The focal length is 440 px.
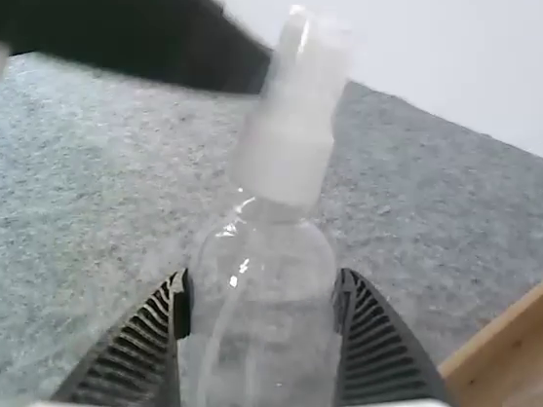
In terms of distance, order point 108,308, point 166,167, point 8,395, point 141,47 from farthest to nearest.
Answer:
point 166,167 → point 108,308 → point 8,395 → point 141,47

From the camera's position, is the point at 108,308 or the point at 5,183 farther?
the point at 5,183

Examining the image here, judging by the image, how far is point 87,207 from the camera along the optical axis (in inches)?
13.18

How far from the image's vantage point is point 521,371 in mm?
243

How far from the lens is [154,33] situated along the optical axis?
4.63 inches

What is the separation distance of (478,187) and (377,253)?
0.448ft

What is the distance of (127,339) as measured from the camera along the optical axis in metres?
0.10

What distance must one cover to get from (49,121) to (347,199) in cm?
29.8

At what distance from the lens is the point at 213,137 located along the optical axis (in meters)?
0.42

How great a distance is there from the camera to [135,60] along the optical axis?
0.12 meters

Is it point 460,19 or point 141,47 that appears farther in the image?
point 460,19

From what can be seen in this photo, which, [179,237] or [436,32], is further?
[436,32]

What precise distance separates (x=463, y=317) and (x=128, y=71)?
242mm

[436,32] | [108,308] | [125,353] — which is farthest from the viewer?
[436,32]

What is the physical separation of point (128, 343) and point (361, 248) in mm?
239

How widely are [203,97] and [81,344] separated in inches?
12.29

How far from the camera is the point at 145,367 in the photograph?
89 millimetres

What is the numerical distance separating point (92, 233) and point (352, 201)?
197 millimetres

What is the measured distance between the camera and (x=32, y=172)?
36.8cm

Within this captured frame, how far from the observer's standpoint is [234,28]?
129 millimetres

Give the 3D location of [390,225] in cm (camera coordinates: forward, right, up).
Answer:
(33.5, 9.1, -1.7)

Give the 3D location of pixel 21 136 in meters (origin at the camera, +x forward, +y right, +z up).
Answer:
(0.410, -0.229, 0.062)

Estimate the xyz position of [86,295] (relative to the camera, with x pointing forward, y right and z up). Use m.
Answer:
(0.271, -0.112, -0.056)
